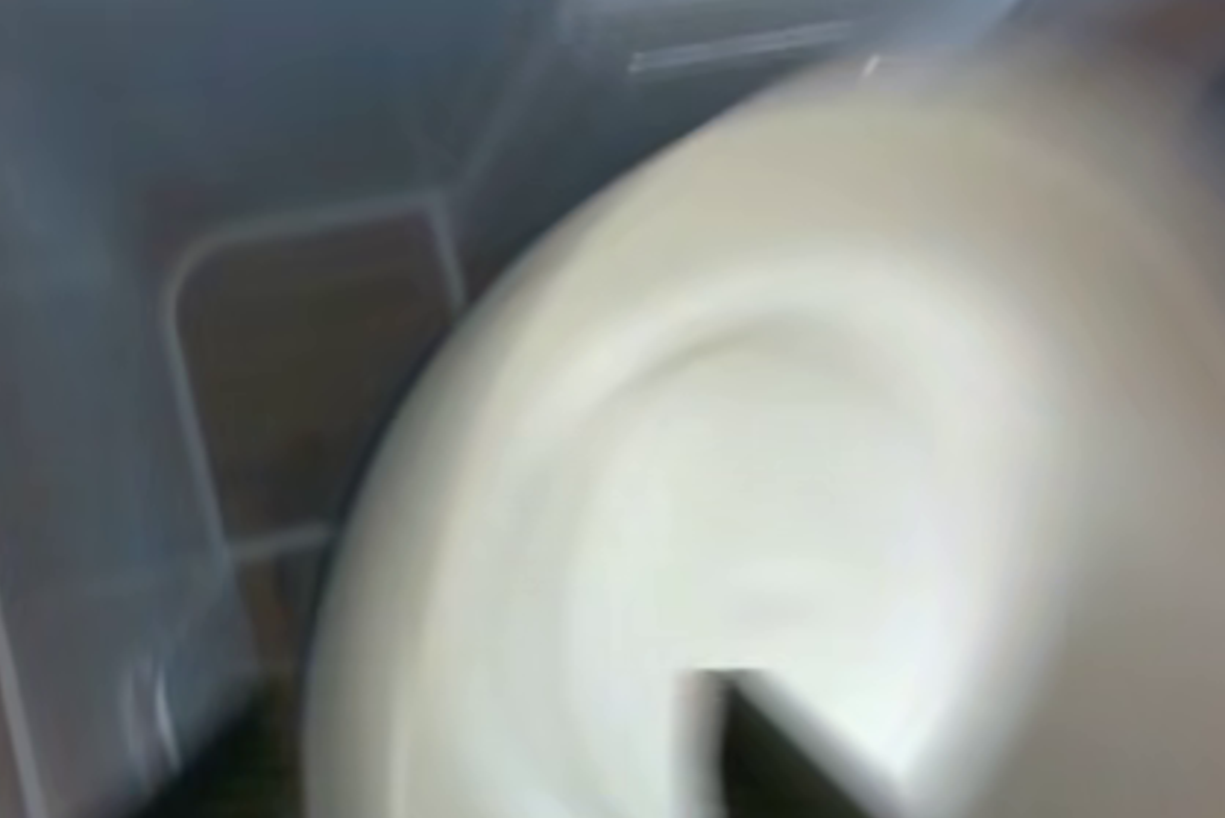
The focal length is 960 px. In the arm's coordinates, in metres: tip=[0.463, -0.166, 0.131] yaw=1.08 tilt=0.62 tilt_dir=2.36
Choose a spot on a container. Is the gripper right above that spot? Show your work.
Container: at (215, 95)
Where the gripper would land: (386, 599)
Offset right in the image ≈ -0.046 m
Offset up in the image ≈ 0.125 m
Image right, in the arm's axes = (cos(yaw), sin(yaw)) = (cos(1.08), sin(1.08)) = (0.471, 0.882)
Image up, in the arm's axes = (-sin(yaw), cos(yaw)) = (-0.882, 0.471)
Move = offset right * image right + offset up * image up = -0.046 * (0.471, 0.882) + 0.125 * (-0.882, 0.471) = (-0.132, 0.018) m
Goal = tip + move = (0.463, -0.166) + (-0.132, 0.018) = (0.331, -0.148) m
Distance to move = sqrt((-0.132)^2 + 0.018^2) = 0.133 m
Lined up (within 0.02 m)? 0.133 >= 0.02, so no
